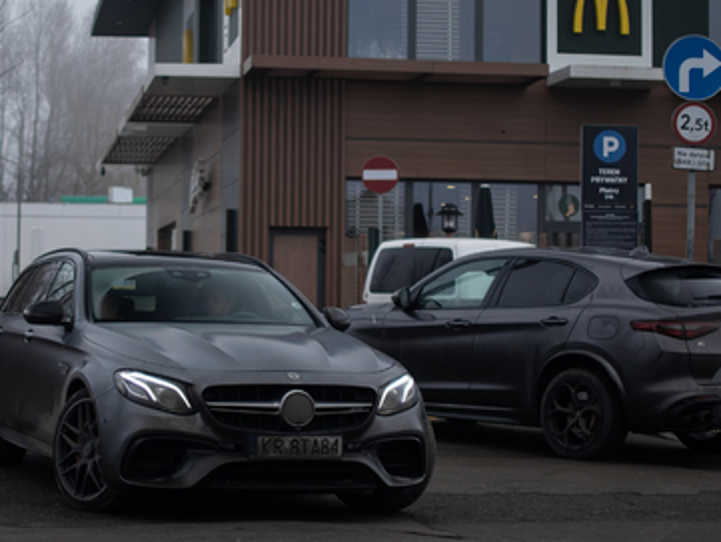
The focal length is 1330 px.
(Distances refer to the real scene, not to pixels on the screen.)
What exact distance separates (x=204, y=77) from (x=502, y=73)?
5530 millimetres

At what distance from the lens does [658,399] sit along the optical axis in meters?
9.88

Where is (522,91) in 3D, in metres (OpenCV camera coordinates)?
(3.04, -3.39, 25.46)

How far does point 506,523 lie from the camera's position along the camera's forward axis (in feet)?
23.8

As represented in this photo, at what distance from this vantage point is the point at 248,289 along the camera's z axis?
852 centimetres

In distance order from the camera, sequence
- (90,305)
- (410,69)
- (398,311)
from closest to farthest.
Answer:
1. (90,305)
2. (398,311)
3. (410,69)

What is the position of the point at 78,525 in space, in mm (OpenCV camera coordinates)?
(-1452, 1309, 6761)

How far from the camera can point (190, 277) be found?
844 centimetres

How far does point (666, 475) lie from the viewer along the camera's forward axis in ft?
31.8

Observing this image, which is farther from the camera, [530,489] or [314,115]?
[314,115]

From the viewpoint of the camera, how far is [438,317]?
1167cm

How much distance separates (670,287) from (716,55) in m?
4.15

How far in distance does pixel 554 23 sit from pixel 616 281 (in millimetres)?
15930

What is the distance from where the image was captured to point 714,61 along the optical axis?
1358cm

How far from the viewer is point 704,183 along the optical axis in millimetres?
26123

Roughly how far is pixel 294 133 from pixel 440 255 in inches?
352

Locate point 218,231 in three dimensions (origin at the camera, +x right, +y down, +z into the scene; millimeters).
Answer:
(-2858, -806, 26707)

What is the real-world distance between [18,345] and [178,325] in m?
1.54

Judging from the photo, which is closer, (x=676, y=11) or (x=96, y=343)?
(x=96, y=343)

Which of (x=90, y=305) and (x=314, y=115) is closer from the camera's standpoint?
(x=90, y=305)

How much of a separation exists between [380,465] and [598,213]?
9.35 metres

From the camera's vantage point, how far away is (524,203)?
25.6 metres

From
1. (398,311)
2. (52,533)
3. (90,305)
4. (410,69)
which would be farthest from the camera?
(410,69)
